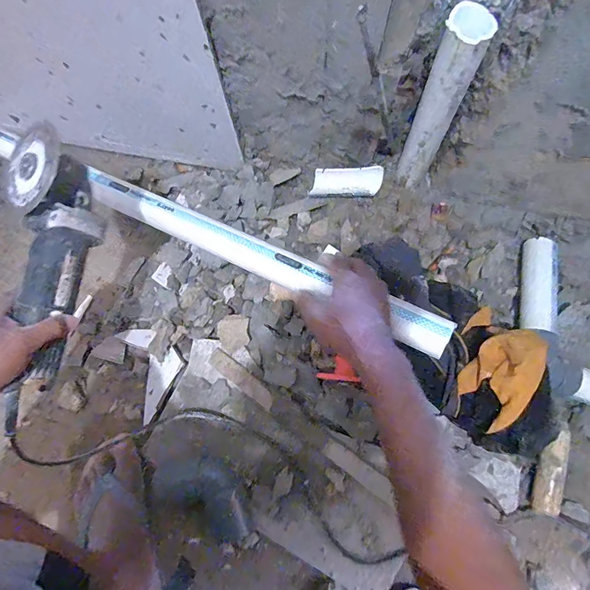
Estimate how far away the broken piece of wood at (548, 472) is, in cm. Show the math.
Edges: (563, 427), (548, 515)
Physical size ~ 12.6 cm
Apparent size = sqrt((563 - 548)**2 + (515 - 427)**2) = 89 px
Focal length ~ 390 px
Depth = focal length * physical size / apparent size = 390 * 12.6 / 89 = 55.2 cm
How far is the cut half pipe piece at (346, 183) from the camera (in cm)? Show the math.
Edges: (313, 181), (382, 181)
Physical size ~ 11.5 cm
Apparent size = 382 - 313 = 69 px
Depth = focal length * physical size / apparent size = 390 * 11.5 / 69 = 65.0 cm
